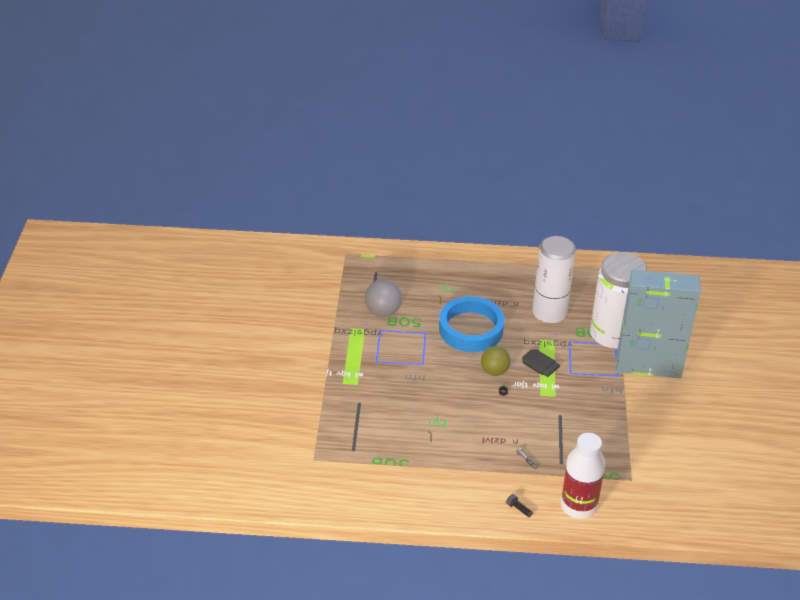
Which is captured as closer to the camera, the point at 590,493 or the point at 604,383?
the point at 590,493

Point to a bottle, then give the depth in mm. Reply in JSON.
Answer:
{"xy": [583, 477], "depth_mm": 1653}

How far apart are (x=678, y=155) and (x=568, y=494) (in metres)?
2.292

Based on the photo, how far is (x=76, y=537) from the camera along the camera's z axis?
2751 mm

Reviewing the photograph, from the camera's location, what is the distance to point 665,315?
71.73 inches

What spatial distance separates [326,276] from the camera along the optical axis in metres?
2.056

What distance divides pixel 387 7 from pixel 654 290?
2813mm

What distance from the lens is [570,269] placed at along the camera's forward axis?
6.284 feet

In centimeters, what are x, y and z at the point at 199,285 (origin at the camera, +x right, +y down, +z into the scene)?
(-31.1, -2.2, 203.5)

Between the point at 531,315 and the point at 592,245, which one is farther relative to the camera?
the point at 592,245

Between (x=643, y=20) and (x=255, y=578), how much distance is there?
93.57 inches

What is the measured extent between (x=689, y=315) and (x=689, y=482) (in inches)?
9.10

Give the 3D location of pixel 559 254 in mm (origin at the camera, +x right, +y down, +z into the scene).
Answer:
(230, -66, 1894)

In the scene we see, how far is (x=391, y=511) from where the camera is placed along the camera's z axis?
1712 millimetres

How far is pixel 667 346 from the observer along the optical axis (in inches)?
73.23

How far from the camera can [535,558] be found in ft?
8.954

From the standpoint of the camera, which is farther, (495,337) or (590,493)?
(495,337)

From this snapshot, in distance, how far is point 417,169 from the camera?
12.241 ft
